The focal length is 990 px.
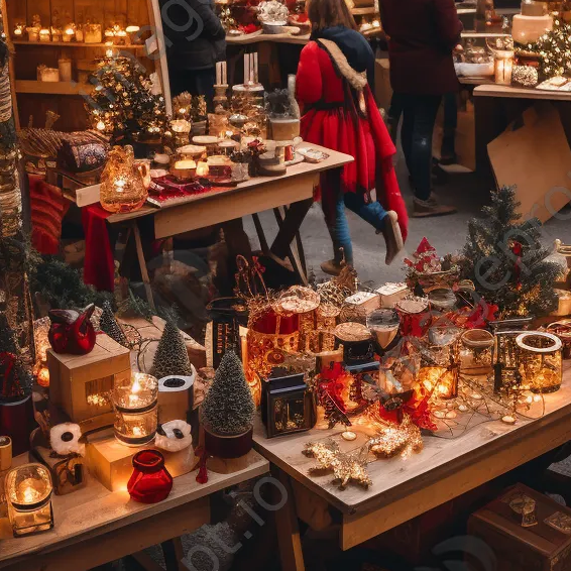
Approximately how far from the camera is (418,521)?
10.4 feet

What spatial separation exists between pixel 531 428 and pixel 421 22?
13.3ft

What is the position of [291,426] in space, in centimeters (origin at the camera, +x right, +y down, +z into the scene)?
(2, 38, 274)

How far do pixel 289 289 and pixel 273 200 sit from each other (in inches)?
77.7

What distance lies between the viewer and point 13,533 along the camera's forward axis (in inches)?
91.3

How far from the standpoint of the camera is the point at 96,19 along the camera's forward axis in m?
6.42

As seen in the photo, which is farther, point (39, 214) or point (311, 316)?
point (39, 214)

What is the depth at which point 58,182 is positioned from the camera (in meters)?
4.62

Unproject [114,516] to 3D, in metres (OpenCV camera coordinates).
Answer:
(-0.40, 0.54, 2.40)

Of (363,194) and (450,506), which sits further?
(363,194)

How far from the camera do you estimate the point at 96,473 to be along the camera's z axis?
2579mm

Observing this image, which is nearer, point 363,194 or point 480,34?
point 363,194

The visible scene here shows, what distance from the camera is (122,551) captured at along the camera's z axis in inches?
97.3

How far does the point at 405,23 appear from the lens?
637cm

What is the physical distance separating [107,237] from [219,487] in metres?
2.08

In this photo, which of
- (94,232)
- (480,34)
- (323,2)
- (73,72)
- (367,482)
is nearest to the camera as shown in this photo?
(367,482)

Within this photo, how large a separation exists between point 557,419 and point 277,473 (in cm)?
85

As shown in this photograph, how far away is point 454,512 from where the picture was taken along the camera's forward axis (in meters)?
3.27

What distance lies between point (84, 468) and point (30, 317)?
546 millimetres

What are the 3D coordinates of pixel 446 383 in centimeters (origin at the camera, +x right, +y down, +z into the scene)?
(47, 29, 293)

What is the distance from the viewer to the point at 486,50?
7.32m

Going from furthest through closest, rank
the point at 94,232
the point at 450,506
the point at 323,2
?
the point at 323,2, the point at 94,232, the point at 450,506

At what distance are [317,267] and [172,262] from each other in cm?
86
